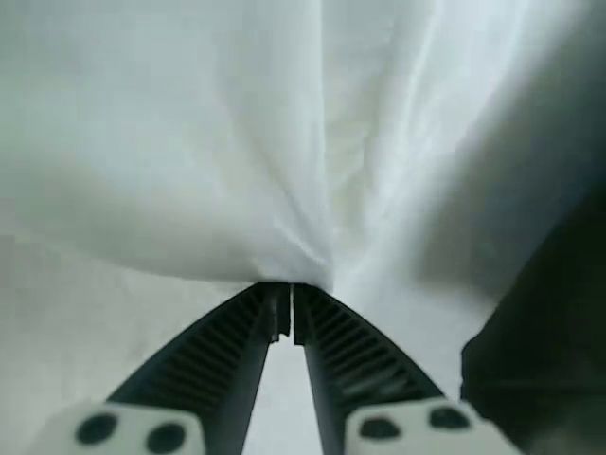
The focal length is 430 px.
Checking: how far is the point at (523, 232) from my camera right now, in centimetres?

Roughly 12.4 centimetres from the viewpoint.

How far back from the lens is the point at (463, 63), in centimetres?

Looks like 10.7 centimetres.

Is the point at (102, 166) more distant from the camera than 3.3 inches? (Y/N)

Y

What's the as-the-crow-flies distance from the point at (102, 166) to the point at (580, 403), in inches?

It comes to 5.2 inches.

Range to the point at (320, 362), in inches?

About 3.8 inches.

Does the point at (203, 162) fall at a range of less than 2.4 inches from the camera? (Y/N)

N

